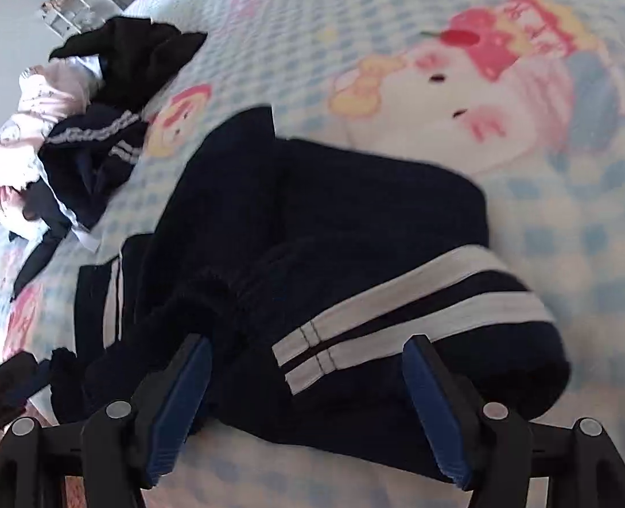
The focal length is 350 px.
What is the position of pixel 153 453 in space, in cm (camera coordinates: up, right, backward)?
(-4.2, -3.3, -6.0)

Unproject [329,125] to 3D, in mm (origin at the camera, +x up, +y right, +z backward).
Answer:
(87, 12, -230)

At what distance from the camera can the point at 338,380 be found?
4.52 inches

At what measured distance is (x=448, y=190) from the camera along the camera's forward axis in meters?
0.14

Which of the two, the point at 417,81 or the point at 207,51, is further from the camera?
the point at 207,51

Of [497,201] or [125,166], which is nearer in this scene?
[497,201]

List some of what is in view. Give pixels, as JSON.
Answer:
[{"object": "shorts", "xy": [334, 277]}]

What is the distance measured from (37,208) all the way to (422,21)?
0.50 m

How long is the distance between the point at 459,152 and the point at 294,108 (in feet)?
0.46

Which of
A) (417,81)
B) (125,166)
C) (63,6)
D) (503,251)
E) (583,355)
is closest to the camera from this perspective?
(583,355)

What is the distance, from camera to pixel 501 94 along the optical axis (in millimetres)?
180

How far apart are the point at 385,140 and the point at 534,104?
97 millimetres

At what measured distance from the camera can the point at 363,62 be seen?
252 mm

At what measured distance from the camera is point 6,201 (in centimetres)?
38.2

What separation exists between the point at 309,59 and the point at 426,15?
11.8 centimetres

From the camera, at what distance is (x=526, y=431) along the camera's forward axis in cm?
6.0

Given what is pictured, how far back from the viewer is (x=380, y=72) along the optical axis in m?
0.24

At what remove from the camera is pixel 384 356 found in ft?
0.36
